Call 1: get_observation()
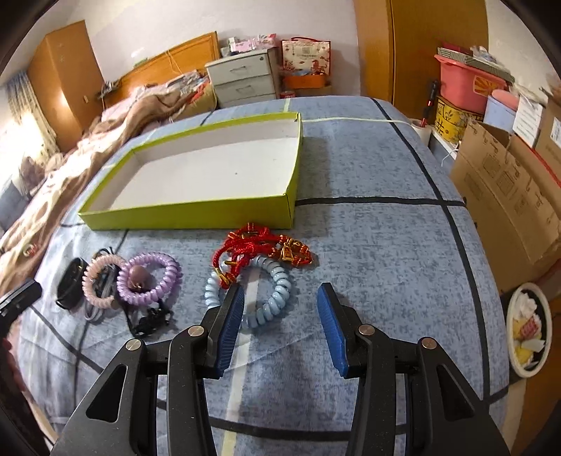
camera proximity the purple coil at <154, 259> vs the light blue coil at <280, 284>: light blue coil
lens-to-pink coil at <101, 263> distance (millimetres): 146
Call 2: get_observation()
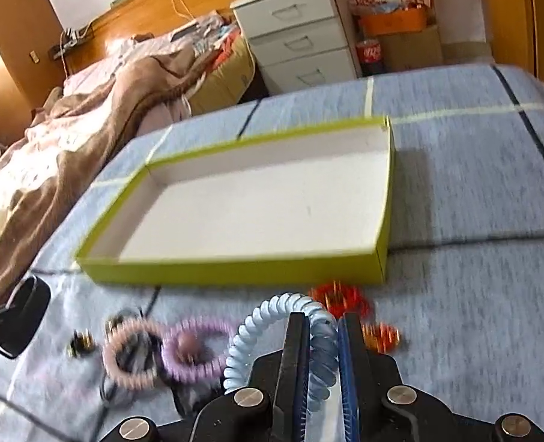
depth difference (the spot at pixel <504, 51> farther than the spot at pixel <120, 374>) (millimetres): 865
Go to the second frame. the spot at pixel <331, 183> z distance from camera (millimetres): 297
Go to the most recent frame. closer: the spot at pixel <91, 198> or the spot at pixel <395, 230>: spot at pixel <395, 230>
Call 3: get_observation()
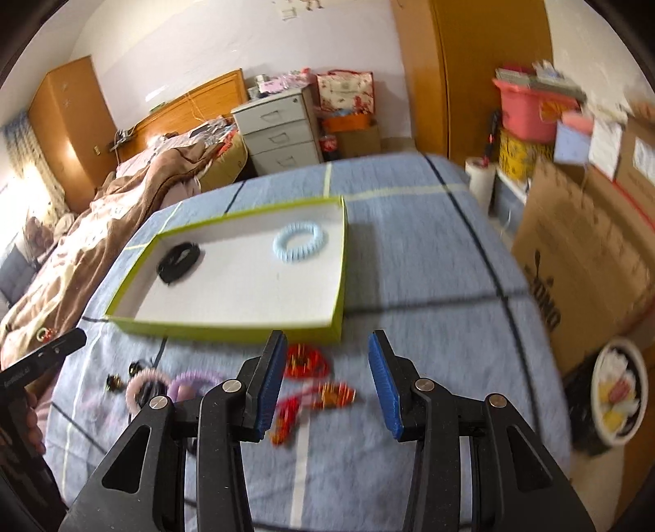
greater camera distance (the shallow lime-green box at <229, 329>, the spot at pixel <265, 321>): spot at pixel <265, 321>
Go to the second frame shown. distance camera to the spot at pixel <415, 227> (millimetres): 230
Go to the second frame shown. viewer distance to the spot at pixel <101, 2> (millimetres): 1833
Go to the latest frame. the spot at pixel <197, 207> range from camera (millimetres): 397
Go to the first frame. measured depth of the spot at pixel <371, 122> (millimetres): 244
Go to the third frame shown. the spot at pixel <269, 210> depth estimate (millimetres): 268
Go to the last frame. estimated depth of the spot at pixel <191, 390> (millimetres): 160
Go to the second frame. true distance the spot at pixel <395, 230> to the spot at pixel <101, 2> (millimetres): 2403
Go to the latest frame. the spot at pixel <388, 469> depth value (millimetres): 110
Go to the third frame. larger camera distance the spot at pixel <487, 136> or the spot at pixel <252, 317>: spot at pixel <487, 136>
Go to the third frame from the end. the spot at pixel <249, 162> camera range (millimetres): 218
